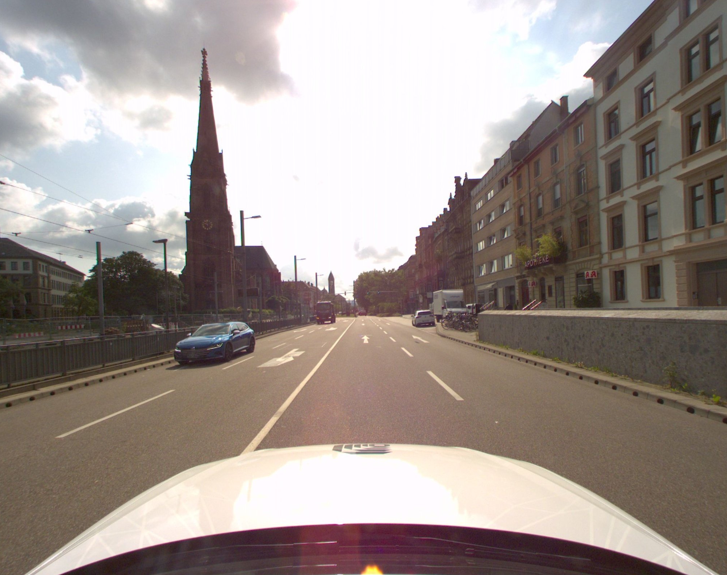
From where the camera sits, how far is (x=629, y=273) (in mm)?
22056

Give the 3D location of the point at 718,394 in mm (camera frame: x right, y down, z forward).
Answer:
(5493, 1652, 5470)

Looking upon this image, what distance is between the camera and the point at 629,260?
21749mm

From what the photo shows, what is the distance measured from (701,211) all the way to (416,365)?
20.0 m

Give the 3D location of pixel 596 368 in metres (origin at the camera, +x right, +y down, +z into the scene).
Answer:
(5.29, 1.84, 8.02)

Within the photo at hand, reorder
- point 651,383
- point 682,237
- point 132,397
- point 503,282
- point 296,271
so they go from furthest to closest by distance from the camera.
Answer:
point 296,271 → point 503,282 → point 682,237 → point 132,397 → point 651,383

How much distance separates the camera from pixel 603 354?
7.82 m

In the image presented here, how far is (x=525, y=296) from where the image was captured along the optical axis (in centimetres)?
3585

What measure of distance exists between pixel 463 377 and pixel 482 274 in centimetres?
4267

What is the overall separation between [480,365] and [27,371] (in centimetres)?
1142

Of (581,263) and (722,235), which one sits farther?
(581,263)

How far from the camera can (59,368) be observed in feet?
29.1

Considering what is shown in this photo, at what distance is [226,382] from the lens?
848cm

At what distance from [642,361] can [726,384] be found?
130cm

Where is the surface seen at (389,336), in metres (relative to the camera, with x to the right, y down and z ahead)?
(1.55, 3.04, 21.53)

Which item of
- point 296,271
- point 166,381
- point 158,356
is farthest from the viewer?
point 296,271

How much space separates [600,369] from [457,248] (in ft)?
175

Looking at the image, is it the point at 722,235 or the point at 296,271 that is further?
the point at 296,271

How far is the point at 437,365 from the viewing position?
10.1m

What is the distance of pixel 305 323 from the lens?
48903 mm

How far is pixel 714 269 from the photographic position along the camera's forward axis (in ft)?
54.4

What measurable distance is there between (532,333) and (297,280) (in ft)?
123

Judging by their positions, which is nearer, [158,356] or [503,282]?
[158,356]
